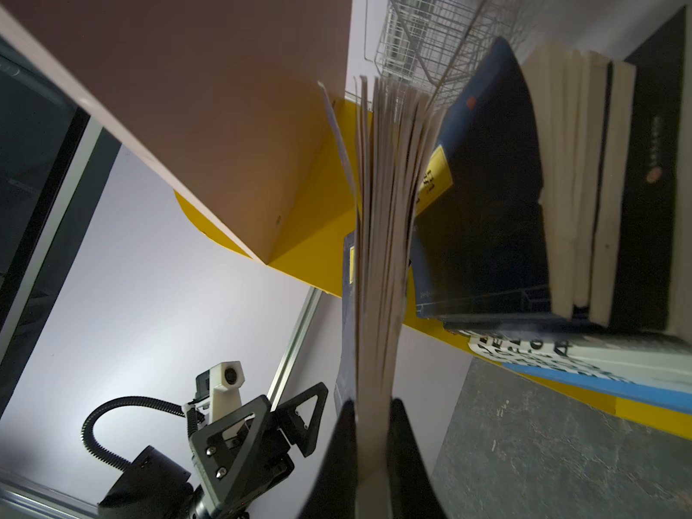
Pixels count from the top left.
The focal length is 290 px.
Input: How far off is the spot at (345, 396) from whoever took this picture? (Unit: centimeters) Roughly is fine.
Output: Close to 11 centimeters.
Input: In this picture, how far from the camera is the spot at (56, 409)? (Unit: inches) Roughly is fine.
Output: Estimated at 28 inches.
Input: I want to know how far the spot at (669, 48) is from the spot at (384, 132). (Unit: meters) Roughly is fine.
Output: 0.15 meters or so.
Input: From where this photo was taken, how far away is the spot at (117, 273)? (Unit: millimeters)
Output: 722 millimeters, roughly.
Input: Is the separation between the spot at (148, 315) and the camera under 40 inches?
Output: Yes.
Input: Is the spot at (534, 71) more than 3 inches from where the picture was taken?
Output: Yes.
